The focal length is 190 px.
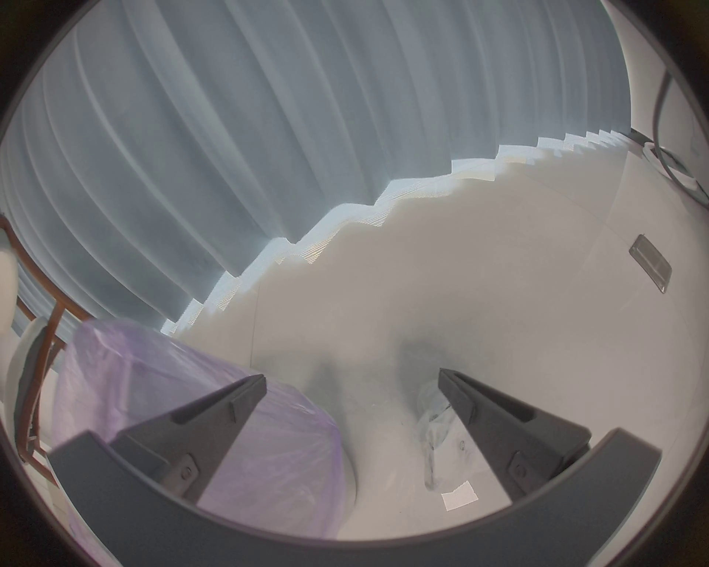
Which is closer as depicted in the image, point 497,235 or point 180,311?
point 497,235

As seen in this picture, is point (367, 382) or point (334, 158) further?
point (334, 158)

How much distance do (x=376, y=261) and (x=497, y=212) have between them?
270 millimetres

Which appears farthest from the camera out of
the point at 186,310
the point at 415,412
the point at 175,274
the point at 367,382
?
the point at 186,310

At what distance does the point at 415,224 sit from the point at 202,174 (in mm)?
505

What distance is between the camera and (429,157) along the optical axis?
42.2 centimetres

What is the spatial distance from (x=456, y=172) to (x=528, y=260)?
0.343 metres

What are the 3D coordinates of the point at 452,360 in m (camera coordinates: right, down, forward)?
(0.121, 0.095, 0.210)

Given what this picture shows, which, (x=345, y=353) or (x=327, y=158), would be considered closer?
(x=345, y=353)

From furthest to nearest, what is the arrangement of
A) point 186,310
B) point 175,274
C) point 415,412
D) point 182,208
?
point 186,310, point 175,274, point 182,208, point 415,412

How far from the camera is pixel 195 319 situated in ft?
1.700

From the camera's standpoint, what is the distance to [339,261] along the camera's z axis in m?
0.393

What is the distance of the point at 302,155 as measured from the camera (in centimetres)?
40.1

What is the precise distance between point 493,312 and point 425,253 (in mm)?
148

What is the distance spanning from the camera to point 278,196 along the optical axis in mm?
420

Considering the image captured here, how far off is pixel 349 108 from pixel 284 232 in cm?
33.1

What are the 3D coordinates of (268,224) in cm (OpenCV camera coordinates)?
(-23.5, -16.2, 49.4)

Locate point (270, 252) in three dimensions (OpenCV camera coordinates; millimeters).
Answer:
(-240, -89, 526)

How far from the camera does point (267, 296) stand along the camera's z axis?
42.6cm

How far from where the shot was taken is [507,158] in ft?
1.414

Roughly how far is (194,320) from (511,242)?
0.859 metres

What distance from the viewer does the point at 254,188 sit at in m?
0.378

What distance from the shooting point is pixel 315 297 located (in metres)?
0.364
